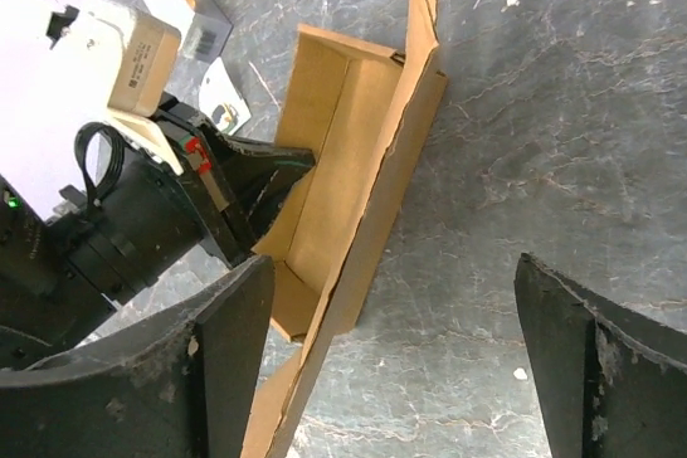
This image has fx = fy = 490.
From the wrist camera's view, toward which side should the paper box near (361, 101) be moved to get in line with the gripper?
right

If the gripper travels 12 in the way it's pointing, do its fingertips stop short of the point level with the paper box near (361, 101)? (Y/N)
N

